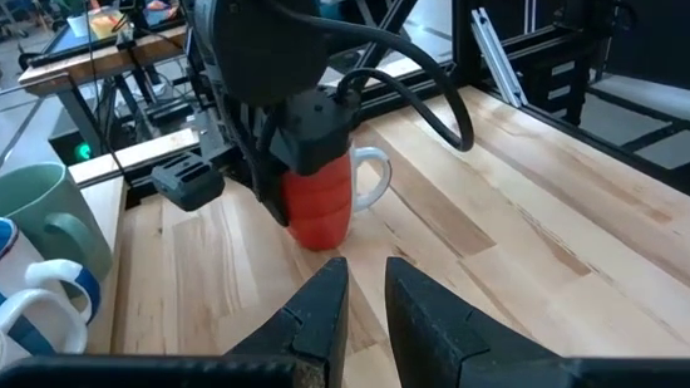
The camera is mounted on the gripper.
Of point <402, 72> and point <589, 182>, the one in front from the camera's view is point <589, 182>.
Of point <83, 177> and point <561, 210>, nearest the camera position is point <561, 210>.
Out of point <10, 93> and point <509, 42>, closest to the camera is point <509, 42>.
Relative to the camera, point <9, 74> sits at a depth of 437.6cm.
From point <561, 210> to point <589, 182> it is 5.5cm.
